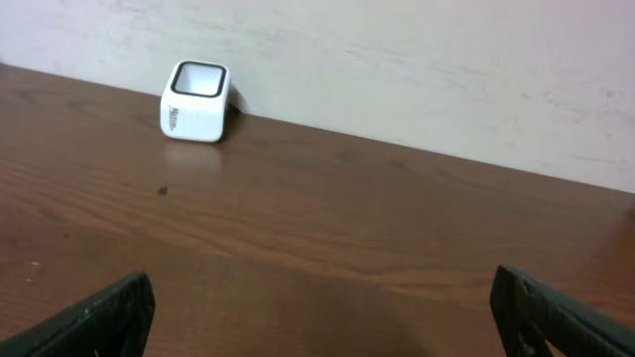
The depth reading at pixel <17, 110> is 48.3 cm.
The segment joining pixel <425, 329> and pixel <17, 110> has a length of 60.8 cm.
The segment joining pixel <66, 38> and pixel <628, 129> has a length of 96.6 cm.
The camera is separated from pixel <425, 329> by 28.2 cm.
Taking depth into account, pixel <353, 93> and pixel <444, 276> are 33.7 cm apart.
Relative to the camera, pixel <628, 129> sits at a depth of 55.0 cm.
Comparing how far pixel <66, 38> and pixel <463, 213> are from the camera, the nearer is pixel <463, 213>.
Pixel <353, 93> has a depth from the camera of 56.5 cm.
